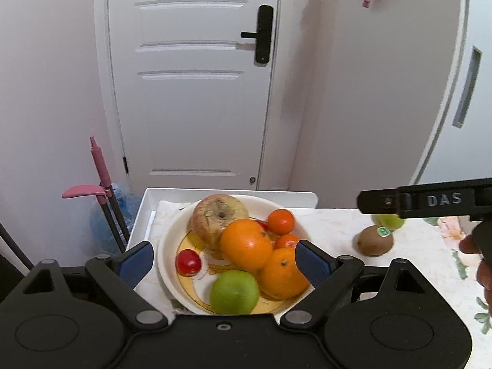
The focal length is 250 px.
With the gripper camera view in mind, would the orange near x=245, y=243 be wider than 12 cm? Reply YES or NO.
NO
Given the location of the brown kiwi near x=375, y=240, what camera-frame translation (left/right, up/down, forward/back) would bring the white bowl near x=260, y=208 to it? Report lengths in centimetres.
17 cm right, 5 cm down and 6 cm back
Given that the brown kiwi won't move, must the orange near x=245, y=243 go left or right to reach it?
right
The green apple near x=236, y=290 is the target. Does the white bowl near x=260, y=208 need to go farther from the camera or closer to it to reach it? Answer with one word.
closer
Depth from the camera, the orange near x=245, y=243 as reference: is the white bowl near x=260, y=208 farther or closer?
farther
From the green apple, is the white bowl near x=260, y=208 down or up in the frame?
up
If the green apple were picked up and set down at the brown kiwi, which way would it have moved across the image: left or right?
right
